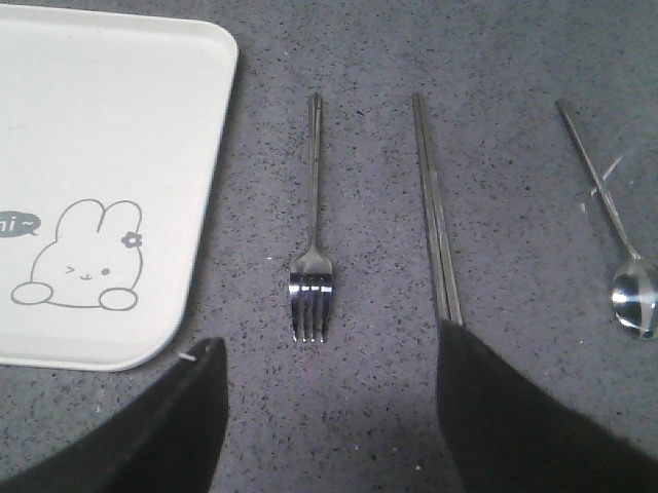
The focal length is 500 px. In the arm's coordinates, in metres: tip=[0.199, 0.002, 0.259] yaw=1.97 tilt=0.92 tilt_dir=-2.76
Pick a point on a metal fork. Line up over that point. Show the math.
Metal fork: at (312, 272)
Spot straight below the gripper: (333, 470)
Offset right in the image: about -0.010 m
Offset up in the image: about 0.104 m
Image right, in the arm's axes = (cos(yaw), sin(yaw)) = (cos(1.97), sin(1.97)) = (-0.389, 0.921)
Image up, in the arm's axes = (-sin(yaw), cos(yaw)) = (-0.921, -0.389)
Move = offset right * image right + offset up * image up = -0.010 * (-0.389, 0.921) + 0.104 * (-0.921, -0.389) = (-0.092, -0.050) m
Goal = tip + move = (0.199, 0.002) + (-0.092, -0.050) = (0.107, -0.048) m
Length of the move = sqrt((-0.092)^2 + (-0.050)^2) = 0.105 m
Already lined up (within 0.02 m)? 0.105 >= 0.02, so no
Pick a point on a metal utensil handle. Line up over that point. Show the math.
Metal utensil handle: at (562, 105)
Spot straight below the gripper: (333, 470)
Offset right in the image: about 0.174 m
Offset up in the image: about 0.245 m
Image right, in the arm's axes = (cos(yaw), sin(yaw)) = (cos(1.97), sin(1.97)) = (-0.389, 0.921)
Image up, in the arm's axes = (-sin(yaw), cos(yaw)) = (-0.921, -0.389)
Move = offset right * image right + offset up * image up = 0.174 * (-0.389, 0.921) + 0.245 * (-0.921, -0.389) = (-0.293, 0.065) m
Goal = tip + move = (0.199, 0.002) + (-0.293, 0.065) = (-0.094, 0.067) m
Length of the move = sqrt((-0.293)^2 + 0.065^2) = 0.300 m
Already lined up (within 0.02 m)? 0.300 >= 0.02, so no
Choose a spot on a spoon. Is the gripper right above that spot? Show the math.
Spoon: at (633, 295)
Spot straight below the gripper: (333, 470)
Offset right in the image: about 0.174 m
Offset up in the image: about 0.091 m
Image right, in the arm's axes = (cos(yaw), sin(yaw)) = (cos(1.97), sin(1.97)) = (-0.389, 0.921)
Image up, in the arm's axes = (-sin(yaw), cos(yaw)) = (-0.921, -0.389)
Move = offset right * image right + offset up * image up = 0.174 * (-0.389, 0.921) + 0.091 * (-0.921, -0.389) = (-0.151, 0.125) m
Goal = tip + move = (0.199, 0.002) + (-0.151, 0.125) = (0.048, 0.127) m
Length of the move = sqrt((-0.151)^2 + 0.125^2) = 0.196 m
Lined up (within 0.02 m)? 0.196 >= 0.02, so no
